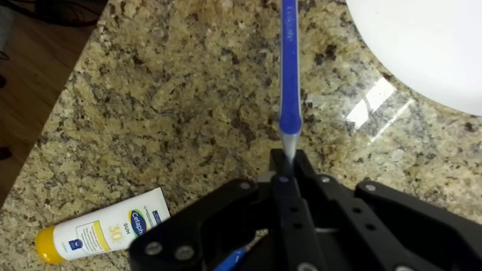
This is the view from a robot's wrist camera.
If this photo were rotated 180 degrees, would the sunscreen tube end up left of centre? No
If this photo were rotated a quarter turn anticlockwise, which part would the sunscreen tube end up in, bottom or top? Bottom
